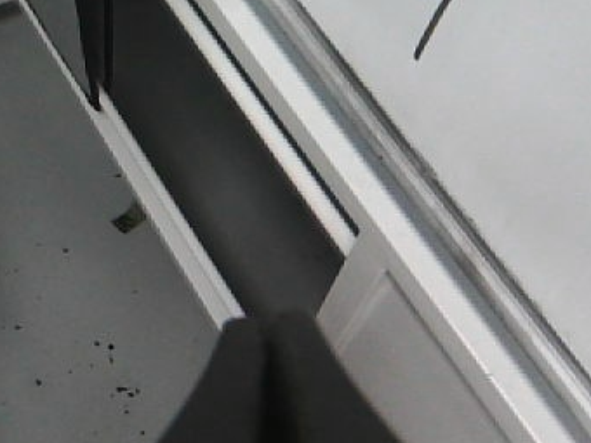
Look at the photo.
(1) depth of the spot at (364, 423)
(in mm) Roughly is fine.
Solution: 85
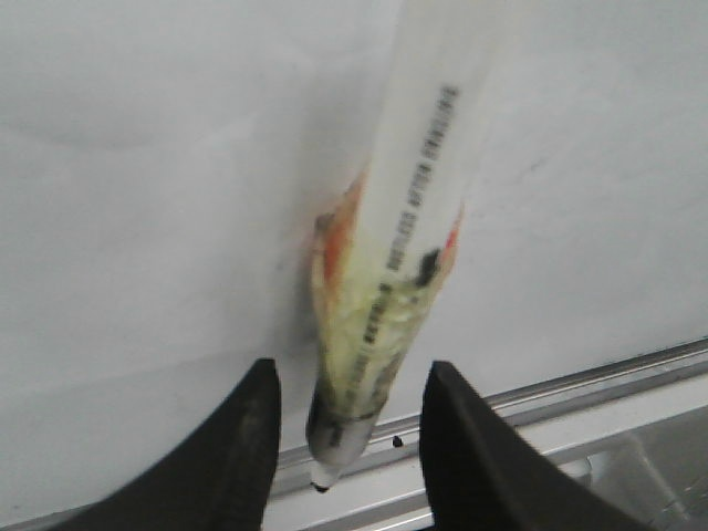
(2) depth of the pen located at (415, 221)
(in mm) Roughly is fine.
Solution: 76
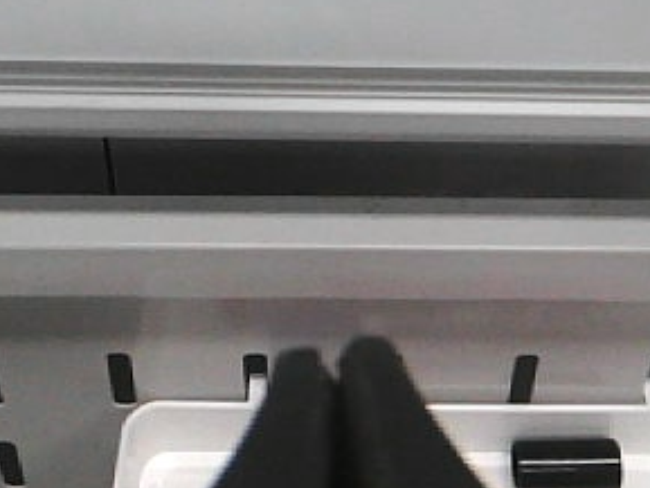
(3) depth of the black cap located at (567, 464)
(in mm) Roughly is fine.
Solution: 347
